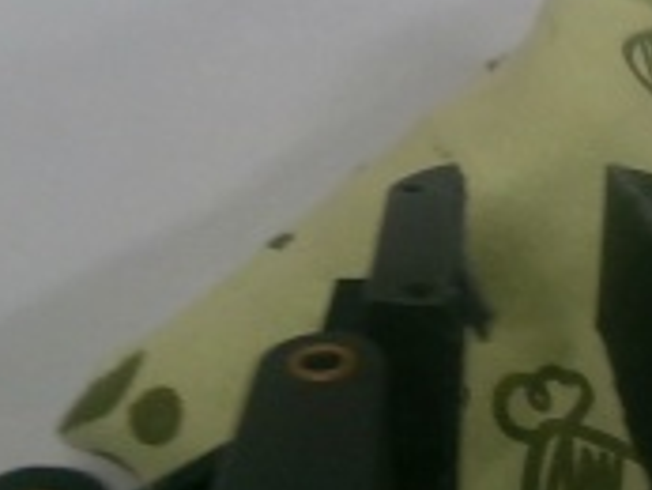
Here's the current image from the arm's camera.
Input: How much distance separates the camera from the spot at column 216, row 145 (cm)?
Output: approx. 16.4 cm
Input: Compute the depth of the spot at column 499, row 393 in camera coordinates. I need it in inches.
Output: approx. 5.0 in
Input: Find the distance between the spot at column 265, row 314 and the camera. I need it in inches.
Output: approx. 5.1 in
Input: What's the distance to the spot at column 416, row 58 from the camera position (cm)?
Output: approx. 18.4 cm
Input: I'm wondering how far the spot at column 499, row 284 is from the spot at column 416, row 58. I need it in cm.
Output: approx. 6.6 cm
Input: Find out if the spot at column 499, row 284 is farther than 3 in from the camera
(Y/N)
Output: Y
